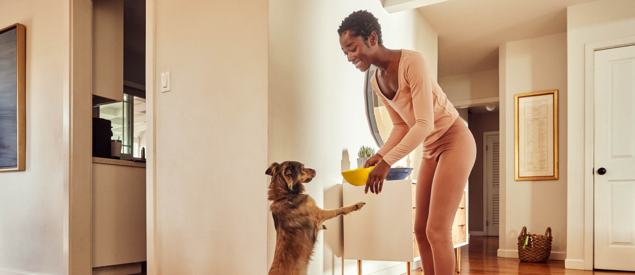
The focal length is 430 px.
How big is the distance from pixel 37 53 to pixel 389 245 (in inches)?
115

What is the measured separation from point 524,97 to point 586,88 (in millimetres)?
944

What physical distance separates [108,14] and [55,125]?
3.12ft

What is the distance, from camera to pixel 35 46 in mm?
3230

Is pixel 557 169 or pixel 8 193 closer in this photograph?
pixel 8 193

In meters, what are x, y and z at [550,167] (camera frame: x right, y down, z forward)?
(2.54, 0.33, 4.65)

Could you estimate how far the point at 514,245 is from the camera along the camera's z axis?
4801 millimetres

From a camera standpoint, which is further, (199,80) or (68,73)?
(68,73)

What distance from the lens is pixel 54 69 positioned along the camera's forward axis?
3072 millimetres

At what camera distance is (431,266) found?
188 centimetres

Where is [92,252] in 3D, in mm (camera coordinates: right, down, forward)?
(-1578, 803, 2994)

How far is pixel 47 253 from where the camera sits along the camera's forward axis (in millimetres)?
2975

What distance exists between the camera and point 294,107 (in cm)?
227

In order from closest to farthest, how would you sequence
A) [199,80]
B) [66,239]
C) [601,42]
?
[199,80]
[66,239]
[601,42]

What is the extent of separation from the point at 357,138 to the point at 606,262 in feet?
8.70

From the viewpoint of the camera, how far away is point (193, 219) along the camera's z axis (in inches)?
91.4

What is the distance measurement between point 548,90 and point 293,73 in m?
3.68

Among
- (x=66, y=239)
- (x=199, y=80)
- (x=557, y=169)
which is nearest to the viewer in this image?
(x=199, y=80)

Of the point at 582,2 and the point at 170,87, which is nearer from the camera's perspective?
the point at 170,87

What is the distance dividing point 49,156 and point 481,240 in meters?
6.04

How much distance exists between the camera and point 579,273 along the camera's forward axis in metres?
3.56

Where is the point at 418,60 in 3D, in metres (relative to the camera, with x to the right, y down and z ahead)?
(0.43, -0.33, 1.81)

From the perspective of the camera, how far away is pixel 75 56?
2986mm
